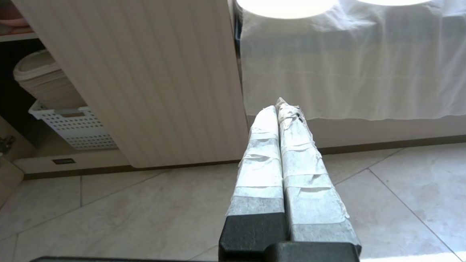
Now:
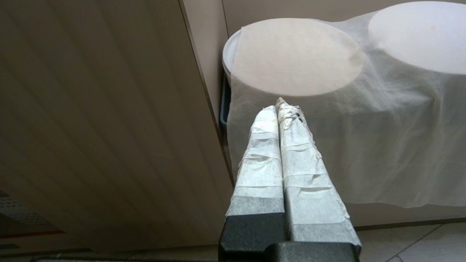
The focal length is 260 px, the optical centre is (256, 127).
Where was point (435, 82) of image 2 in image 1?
[379, 11]
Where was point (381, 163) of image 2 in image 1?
[347, 76]
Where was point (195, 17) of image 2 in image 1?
out of view
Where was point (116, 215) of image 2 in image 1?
[154, 125]
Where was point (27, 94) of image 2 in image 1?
[118, 9]
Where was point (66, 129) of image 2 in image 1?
[135, 38]
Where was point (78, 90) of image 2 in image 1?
[149, 6]
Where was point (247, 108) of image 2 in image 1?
[254, 29]
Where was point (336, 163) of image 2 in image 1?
[315, 74]
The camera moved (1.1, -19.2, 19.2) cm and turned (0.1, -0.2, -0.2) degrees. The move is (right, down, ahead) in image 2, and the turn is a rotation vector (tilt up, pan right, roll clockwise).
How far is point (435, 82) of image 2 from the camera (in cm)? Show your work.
Match in image 1: (379, 11)
Lens distortion: small
With the camera's turn undone = (379, 11) rotated by (-0.1, 0.2, 0.2) degrees = (380, 12)
Disparity in y = 12 - 82 = -70 px
Pixels from centre = 12 - 127 = -115 px
Depth = (focal length * move down - pixels from centre * move ahead) / disparity = (260 * (-19.2) - (-115) * 19.2) / (-70) = (-4992 - (-2208)) / (-70) = -2784 / (-70) = 39.8 cm
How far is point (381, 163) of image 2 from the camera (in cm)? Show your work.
Match in image 1: (347, 76)
Lens distortion: small
With the camera's turn undone = (347, 76) rotated by (-0.1, 0.2, 0.2) degrees = (348, 77)
Disparity in y = 77 - 163 = -86 px
Pixels from centre = 77 - 127 = -50 px
Depth = (focal length * move down - pixels from centre * move ahead) / disparity = (260 * (-19.2) - (-50) * 19.2) / (-86) = (-4992 - (-960)) / (-86) = -4032 / (-86) = 46.9 cm
